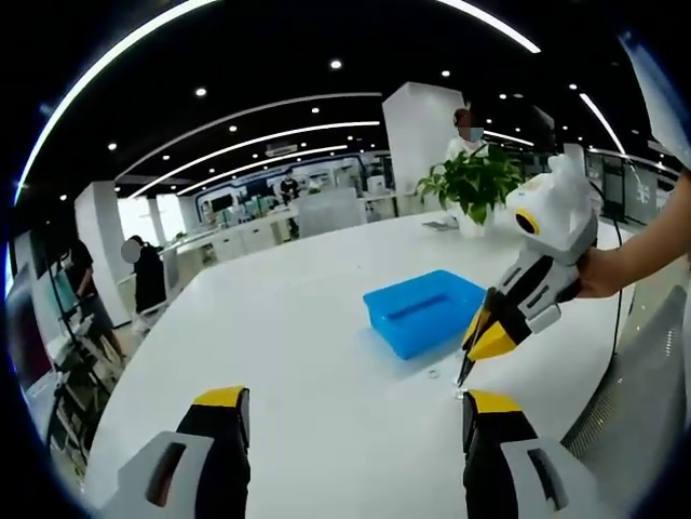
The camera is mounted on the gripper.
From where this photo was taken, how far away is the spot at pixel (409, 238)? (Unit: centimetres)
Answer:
82.6 cm.
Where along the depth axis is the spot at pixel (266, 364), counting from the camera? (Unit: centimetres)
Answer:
32.5 cm.
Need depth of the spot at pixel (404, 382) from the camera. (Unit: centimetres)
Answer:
26.2 cm.
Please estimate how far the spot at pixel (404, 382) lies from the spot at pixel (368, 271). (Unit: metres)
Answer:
0.369 m.
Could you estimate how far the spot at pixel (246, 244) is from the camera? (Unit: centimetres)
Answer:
246.5 cm.
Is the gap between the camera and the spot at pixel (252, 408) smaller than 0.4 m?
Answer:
Yes.
